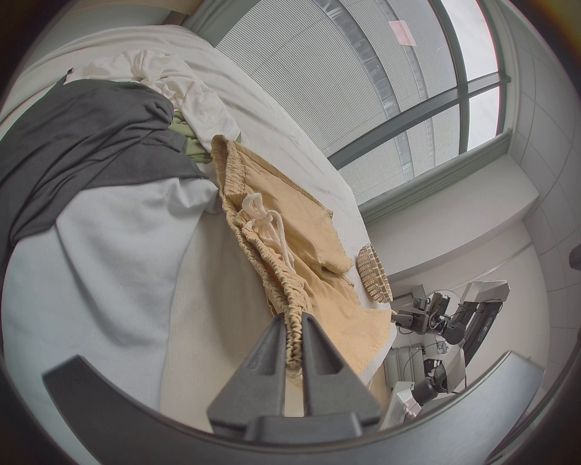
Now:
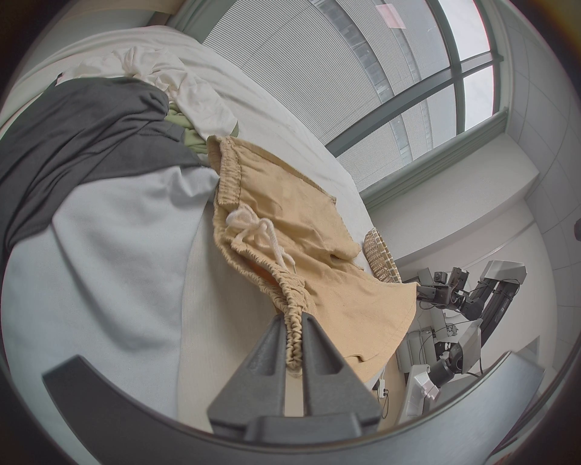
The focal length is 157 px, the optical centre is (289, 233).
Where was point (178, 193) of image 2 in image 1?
[176, 204]
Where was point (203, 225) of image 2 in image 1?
[197, 235]
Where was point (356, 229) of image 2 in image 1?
[350, 244]
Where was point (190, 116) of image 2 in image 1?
[193, 125]
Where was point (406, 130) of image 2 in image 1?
[410, 146]
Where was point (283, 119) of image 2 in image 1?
[287, 129]
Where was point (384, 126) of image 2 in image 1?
[388, 142]
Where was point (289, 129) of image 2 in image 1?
[293, 140]
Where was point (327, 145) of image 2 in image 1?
[329, 157]
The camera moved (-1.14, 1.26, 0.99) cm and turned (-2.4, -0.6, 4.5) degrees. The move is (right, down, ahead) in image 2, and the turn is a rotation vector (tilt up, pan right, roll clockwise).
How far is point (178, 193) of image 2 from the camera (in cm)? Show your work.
Match in image 1: (176, 204)
Lens distortion: too large to triangulate
Estimated depth ≈ 14.0 cm
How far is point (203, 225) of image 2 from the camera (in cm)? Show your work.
Match in image 1: (197, 235)
Lens distortion: too large to triangulate
Estimated depth ≈ 17.3 cm
